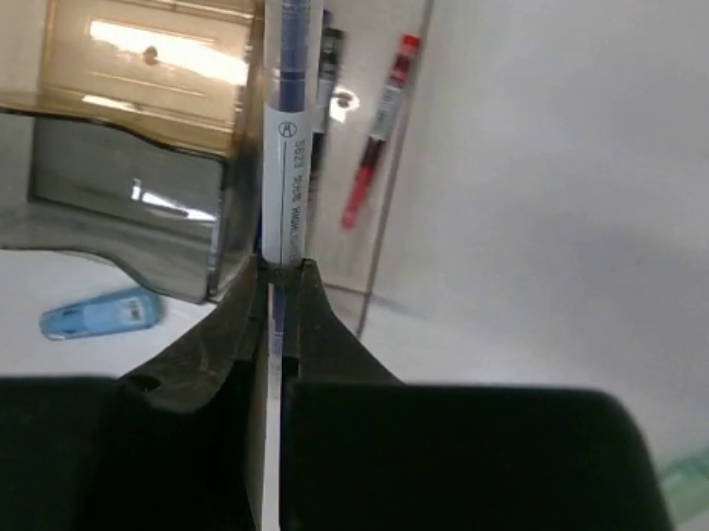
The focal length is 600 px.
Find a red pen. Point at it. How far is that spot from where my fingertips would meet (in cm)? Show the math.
Where the fingertips would meet: pixel (282, 271), depth ~ 14.9 cm
Red pen: pixel (392, 95), depth ~ 32.8 cm
Forward = object depth - fingertip depth = 32.8 - 14.9 = 17.9 cm
Right of the fingertips ~ 5.3 cm
Down from the fingertips ~ -7.3 cm
Total distance = sqrt(forward**2 + right**2 + down**2) = sqrt(17.9**2 + 5.3**2 + (-7.3)**2) = 20.0 cm
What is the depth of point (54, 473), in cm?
3.0
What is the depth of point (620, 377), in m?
0.335
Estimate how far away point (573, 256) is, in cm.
33.1
